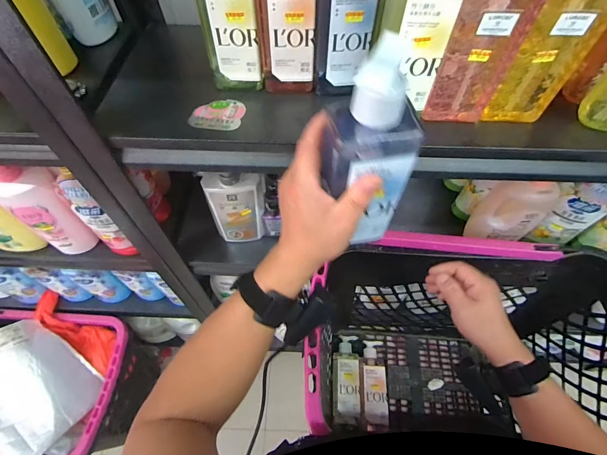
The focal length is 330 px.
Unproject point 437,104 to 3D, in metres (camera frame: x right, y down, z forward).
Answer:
(0.172, -0.159, 0.426)

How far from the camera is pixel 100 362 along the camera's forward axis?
41.45 inches

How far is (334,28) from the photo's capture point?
398 millimetres

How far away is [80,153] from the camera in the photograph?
43.7cm

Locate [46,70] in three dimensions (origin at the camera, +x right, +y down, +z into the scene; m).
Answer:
(-0.262, -0.160, 0.337)

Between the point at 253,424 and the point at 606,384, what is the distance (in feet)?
3.964

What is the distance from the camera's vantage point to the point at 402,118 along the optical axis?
24.4 cm

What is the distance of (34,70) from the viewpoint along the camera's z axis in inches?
13.29

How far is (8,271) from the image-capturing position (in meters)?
0.970

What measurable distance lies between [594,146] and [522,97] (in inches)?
5.05

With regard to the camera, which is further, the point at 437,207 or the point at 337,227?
the point at 437,207

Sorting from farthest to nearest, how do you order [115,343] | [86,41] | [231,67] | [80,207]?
[115,343], [80,207], [86,41], [231,67]

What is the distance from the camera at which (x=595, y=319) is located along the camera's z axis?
0.647 metres

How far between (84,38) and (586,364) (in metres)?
1.080

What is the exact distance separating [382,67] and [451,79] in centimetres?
25.5

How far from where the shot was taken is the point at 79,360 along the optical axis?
1.045 meters

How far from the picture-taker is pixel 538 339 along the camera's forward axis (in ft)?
2.590

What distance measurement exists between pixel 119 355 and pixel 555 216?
1.199 metres

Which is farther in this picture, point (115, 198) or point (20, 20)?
point (115, 198)

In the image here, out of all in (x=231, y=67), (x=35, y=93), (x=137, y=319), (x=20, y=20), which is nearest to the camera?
(x=20, y=20)

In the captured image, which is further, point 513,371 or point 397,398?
point 397,398

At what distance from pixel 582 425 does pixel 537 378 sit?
0.060m

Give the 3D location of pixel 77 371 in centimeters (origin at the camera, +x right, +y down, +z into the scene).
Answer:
(-69.6, 44.4, 101.6)
